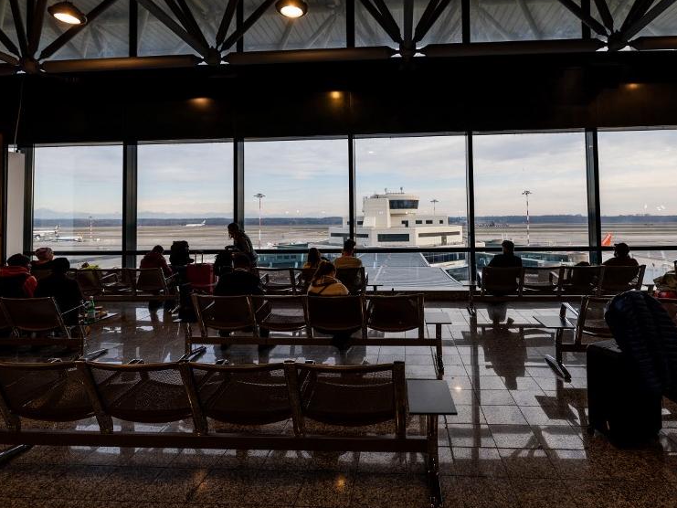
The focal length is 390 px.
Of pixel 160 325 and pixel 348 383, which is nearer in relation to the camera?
pixel 348 383

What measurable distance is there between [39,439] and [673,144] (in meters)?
11.3

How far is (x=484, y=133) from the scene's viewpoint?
8.29 m

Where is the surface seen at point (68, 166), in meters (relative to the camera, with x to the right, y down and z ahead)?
(-6.52, -2.13, 10.18)

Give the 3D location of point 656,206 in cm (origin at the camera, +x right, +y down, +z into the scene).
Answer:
(815, -122, 917)

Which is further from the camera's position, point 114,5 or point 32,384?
point 114,5

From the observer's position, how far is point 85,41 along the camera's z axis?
9127mm

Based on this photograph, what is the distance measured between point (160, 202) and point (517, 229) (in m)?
25.8

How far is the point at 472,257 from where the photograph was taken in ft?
26.3

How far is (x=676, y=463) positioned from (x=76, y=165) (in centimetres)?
1200

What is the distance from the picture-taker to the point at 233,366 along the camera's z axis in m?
1.97

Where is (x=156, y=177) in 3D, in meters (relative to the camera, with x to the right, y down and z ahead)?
(-4.23, -1.80, 9.64)

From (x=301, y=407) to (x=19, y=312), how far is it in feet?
13.3

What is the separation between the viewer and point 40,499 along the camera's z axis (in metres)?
2.24

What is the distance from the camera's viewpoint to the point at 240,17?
27.6ft

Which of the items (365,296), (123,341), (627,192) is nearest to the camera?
(365,296)

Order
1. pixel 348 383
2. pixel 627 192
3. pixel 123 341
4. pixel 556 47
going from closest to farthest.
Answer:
1. pixel 348 383
2. pixel 123 341
3. pixel 556 47
4. pixel 627 192

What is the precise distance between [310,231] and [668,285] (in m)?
19.1

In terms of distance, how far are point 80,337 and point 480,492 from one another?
14.6 ft

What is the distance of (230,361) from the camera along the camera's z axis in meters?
4.54

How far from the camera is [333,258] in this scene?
8462 mm

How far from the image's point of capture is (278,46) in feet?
28.2

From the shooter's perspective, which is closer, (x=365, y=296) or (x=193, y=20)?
(x=365, y=296)
